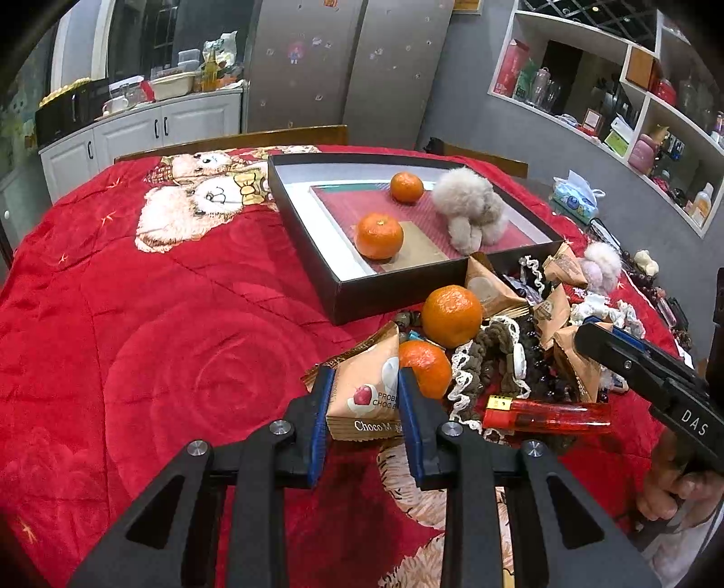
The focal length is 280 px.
What's the z-distance of the surface at column 234, row 101 from the camera?
104.8 cm
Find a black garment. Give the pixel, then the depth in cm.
No black garment visible
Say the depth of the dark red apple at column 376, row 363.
Not in frame
Point to any box, then give the depth in cm.
column 398, row 290, 17.9 cm
Point to a Choco packet.
column 367, row 389
Guess how far the surface at column 483, row 348 is from the lens.
16.3 cm
